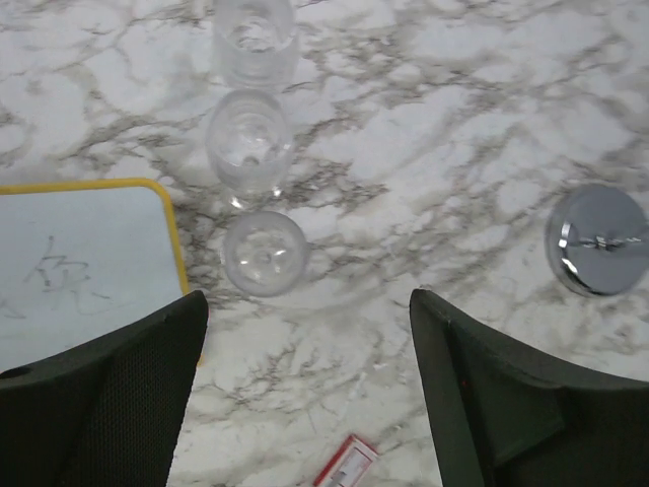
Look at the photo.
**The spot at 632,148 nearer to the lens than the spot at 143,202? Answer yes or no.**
No

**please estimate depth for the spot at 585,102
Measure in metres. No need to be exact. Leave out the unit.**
0.53

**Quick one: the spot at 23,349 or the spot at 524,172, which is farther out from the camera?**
spot at 524,172

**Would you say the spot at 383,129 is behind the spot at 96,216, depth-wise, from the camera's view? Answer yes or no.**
Yes

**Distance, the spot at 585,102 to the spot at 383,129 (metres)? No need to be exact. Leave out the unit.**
0.29

